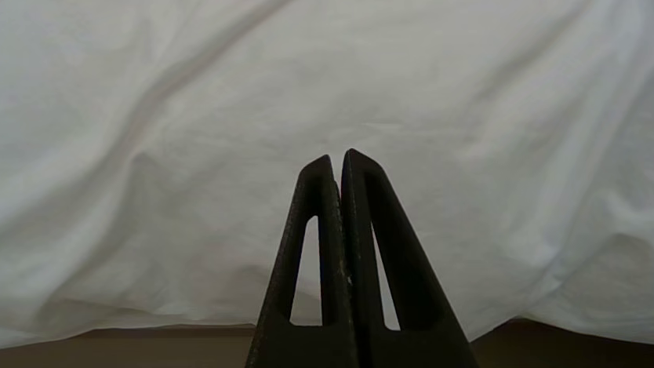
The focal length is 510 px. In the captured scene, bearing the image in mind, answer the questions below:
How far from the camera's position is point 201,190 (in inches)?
11.68

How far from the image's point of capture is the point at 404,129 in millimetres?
286

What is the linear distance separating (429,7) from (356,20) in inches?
1.68

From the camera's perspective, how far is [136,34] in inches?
11.70

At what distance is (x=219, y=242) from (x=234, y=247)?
0.010m

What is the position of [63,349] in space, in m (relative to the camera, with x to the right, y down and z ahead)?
(-0.387, 0.243, 0.724)

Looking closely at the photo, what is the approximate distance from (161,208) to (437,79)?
17.7 cm

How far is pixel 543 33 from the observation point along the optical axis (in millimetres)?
298

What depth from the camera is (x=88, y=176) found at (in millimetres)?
291

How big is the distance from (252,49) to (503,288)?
0.215m

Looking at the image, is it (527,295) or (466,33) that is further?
(527,295)

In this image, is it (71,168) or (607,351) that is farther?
(607,351)

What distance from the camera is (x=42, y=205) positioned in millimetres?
293

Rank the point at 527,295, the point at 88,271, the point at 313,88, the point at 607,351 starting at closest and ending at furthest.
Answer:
the point at 313,88, the point at 88,271, the point at 527,295, the point at 607,351

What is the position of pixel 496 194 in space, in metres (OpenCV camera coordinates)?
(0.099, 0.006, 0.308)

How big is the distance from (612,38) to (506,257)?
0.143 metres

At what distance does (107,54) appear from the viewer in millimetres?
295

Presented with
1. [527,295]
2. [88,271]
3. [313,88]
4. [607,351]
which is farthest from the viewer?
[607,351]

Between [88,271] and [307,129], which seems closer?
[307,129]

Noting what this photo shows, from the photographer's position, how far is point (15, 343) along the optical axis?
40.1 centimetres

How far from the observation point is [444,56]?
0.289m

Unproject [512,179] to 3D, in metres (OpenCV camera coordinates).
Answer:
(0.108, -0.003, 0.309)

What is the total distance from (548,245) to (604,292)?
0.217 feet
